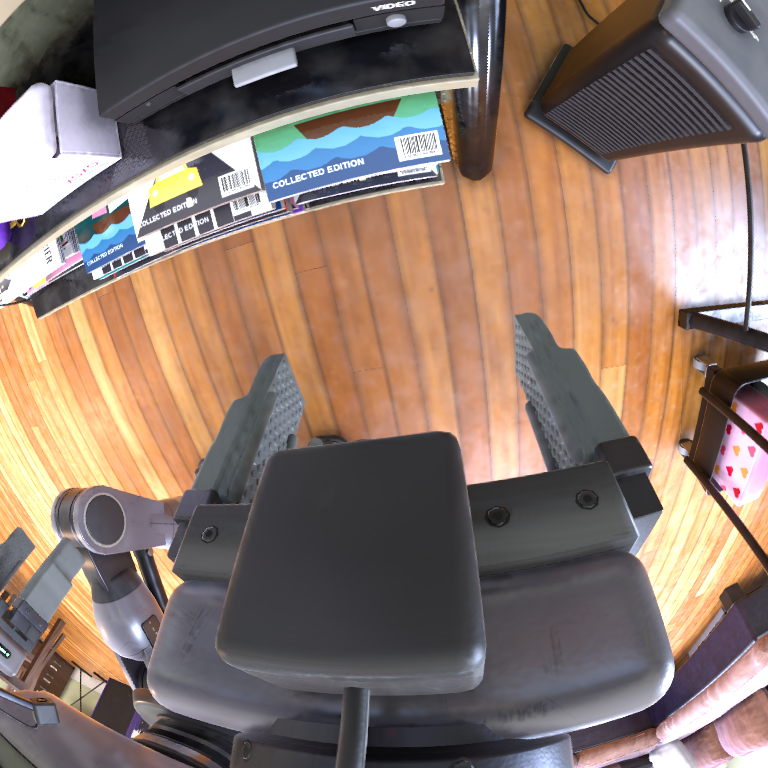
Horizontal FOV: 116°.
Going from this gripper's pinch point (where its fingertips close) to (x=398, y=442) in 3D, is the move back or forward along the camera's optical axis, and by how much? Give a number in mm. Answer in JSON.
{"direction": "back", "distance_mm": 102}

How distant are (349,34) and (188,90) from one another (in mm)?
130

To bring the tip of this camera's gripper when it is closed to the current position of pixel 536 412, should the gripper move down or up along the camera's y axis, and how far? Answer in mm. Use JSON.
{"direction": "down", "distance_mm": 20}

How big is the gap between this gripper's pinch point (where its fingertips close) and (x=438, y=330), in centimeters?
51.3

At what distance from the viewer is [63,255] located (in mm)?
426

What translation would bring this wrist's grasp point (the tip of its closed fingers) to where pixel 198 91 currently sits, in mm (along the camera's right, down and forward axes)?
(-162, -234, 65)

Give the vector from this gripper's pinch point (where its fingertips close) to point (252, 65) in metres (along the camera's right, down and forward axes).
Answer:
(-0.103, -0.221, 0.037)

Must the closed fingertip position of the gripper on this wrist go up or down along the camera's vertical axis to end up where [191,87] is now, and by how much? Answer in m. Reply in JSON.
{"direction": "up", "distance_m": 0.217}

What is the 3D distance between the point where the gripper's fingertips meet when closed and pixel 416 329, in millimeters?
510

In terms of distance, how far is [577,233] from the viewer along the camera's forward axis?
56.0 cm

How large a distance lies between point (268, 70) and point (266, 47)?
0.074 feet

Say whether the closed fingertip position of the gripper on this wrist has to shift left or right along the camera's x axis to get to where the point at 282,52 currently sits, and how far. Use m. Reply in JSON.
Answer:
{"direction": "left", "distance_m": 0.080}

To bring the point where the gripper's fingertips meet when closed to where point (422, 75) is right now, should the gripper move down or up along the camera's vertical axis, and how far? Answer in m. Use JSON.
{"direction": "up", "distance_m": 0.220}

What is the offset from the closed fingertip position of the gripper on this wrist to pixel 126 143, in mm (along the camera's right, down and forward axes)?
(-243, -210, 83)

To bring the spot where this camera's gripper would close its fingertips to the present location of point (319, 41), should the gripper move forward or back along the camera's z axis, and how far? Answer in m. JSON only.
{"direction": "forward", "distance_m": 0.032}

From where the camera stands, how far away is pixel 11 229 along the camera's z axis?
0.27m

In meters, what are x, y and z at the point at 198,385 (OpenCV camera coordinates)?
(-0.393, 0.003, 0.739)

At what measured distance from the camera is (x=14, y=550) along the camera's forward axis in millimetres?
220

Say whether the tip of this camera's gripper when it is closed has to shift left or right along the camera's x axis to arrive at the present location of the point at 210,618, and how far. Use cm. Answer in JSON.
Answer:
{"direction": "left", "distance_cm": 4.0}
